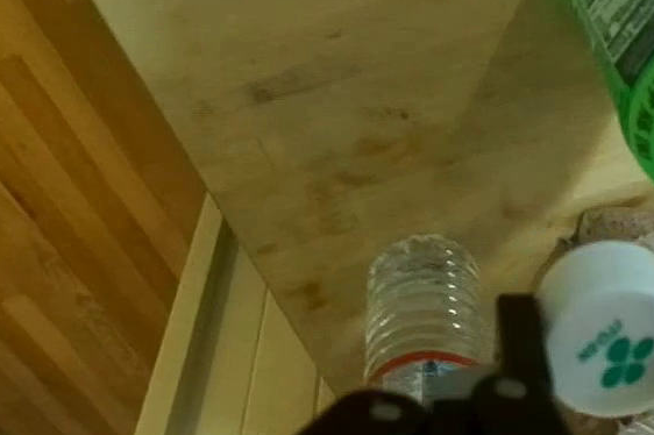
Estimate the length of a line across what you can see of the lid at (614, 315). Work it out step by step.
Actual size ≈ 3.4 cm
Edge pixels: (601, 241), (633, 414)
Apparent size = √((633 - 601)² + (414 - 241)²) = 176 px
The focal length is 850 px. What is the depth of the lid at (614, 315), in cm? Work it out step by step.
Depth = focal length · actual size / apparent size = 850 · 3.4 / 176 = 16.4 cm
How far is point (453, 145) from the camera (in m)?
0.434
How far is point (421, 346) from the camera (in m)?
0.394
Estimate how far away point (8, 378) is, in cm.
172.5
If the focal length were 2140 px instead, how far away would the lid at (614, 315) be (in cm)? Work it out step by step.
Depth = focal length · actual size / apparent size = 2140 · 3.4 / 176 = 41.3 cm
